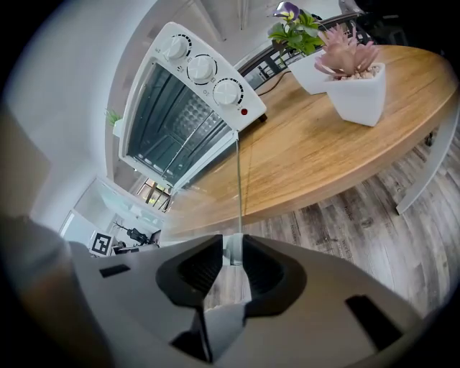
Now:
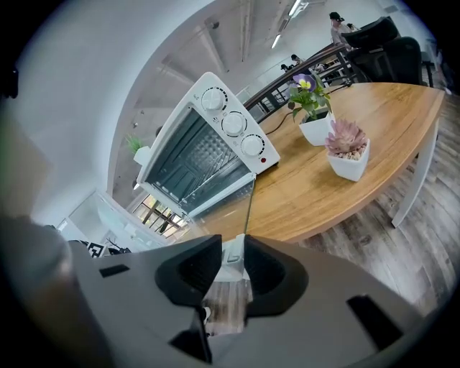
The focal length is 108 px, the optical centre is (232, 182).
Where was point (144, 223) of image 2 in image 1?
[147, 202]
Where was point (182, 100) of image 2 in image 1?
[145, 57]
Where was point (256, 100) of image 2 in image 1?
[253, 65]
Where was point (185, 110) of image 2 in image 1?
[149, 67]
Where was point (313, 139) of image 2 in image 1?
[308, 85]
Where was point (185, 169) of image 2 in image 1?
[172, 140]
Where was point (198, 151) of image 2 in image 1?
[183, 118]
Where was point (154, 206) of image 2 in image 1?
[154, 185]
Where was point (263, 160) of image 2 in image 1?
[244, 112]
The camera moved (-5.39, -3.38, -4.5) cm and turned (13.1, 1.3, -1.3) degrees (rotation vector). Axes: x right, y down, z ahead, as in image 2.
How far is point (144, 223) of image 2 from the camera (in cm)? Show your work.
In image 1: (147, 202)
Lens distortion: too large to triangulate
Depth ≈ 233.5 cm
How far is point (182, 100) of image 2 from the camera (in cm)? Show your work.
In image 1: (145, 57)
Lens distortion: too large to triangulate
Depth ≈ 18.7 cm
